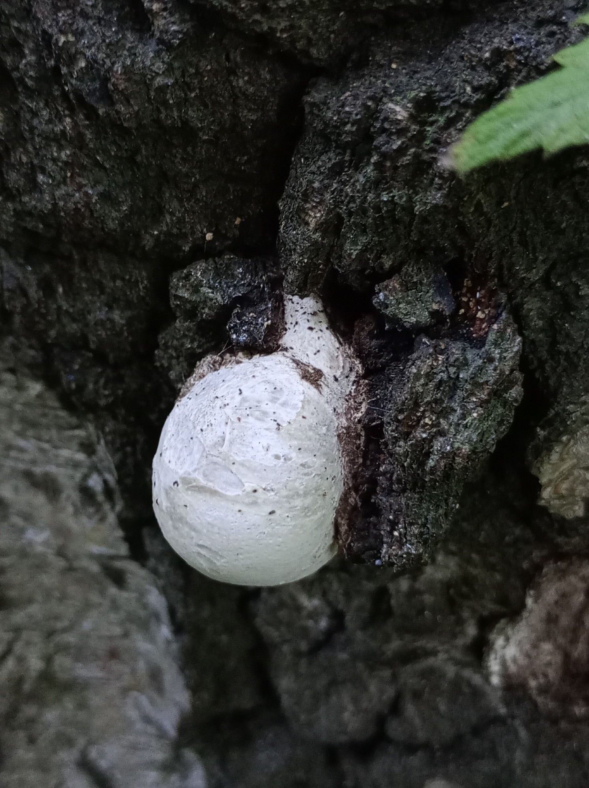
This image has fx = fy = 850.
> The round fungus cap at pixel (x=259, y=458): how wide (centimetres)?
3.7
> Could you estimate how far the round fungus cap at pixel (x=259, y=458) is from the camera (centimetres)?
16.3
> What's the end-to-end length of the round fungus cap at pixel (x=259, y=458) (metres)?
0.058
